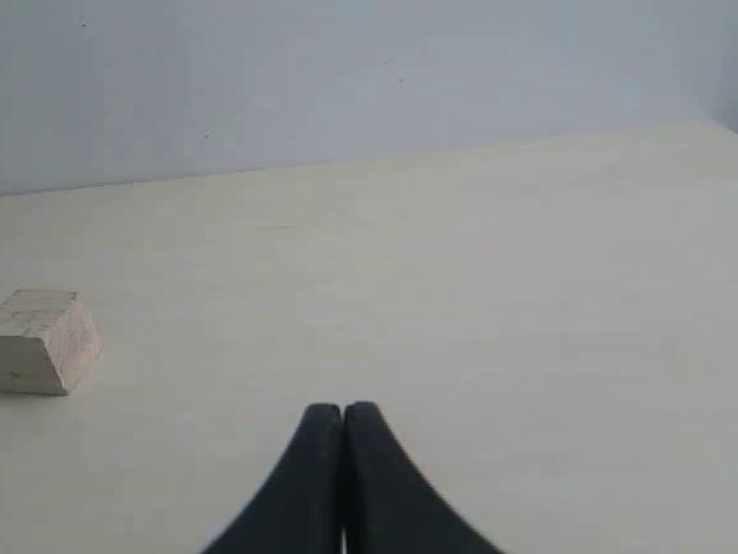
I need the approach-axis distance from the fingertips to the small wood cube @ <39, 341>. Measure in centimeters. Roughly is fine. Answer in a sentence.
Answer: Looking down the gripper's axis, the fingertips are behind the small wood cube @ <39, 341> by 24 centimeters.
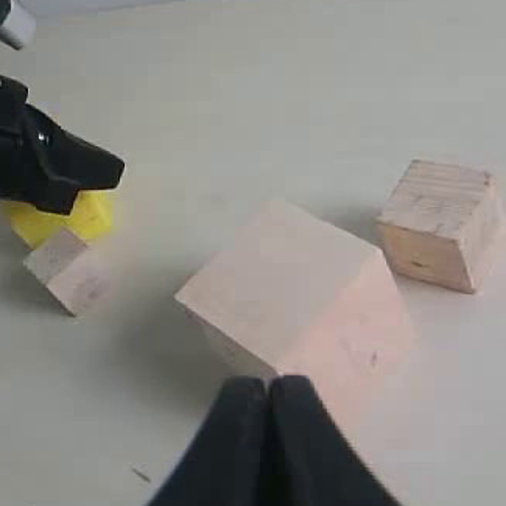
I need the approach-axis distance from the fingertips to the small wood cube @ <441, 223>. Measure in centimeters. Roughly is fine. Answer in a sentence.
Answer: Looking down the gripper's axis, the fingertips are behind the small wood cube @ <441, 223> by 28 centimeters.
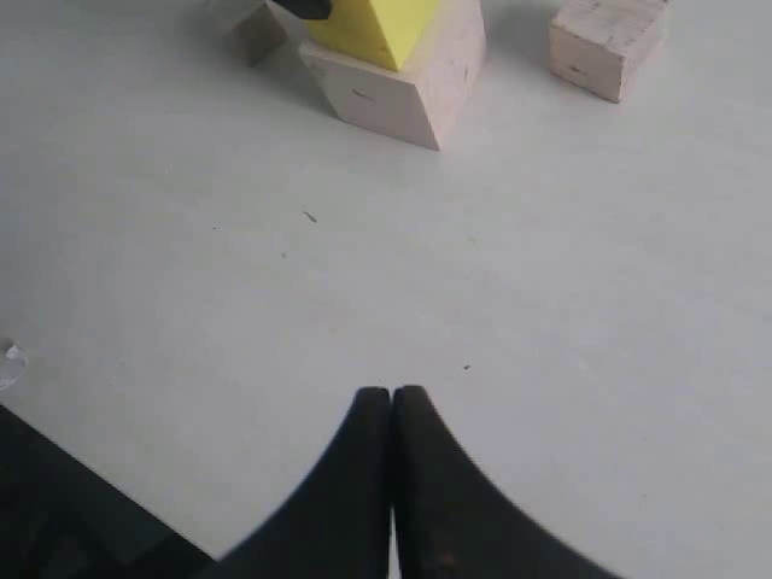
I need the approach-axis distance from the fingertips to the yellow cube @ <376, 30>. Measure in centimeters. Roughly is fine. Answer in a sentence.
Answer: Looking down the gripper's axis, the fingertips are behind the yellow cube @ <376, 30> by 23 centimeters.
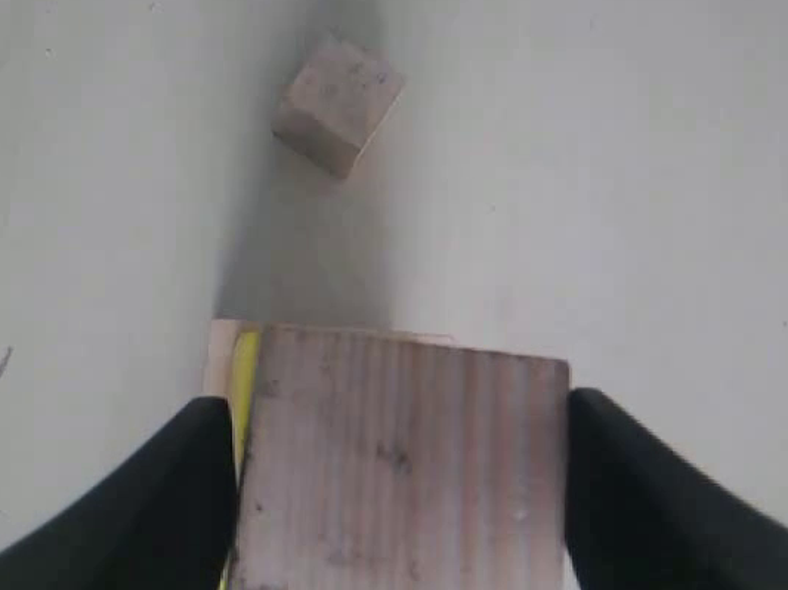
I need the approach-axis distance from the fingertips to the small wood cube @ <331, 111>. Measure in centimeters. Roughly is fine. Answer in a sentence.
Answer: Looking down the gripper's axis, the fingertips are behind the small wood cube @ <331, 111> by 20 centimeters.
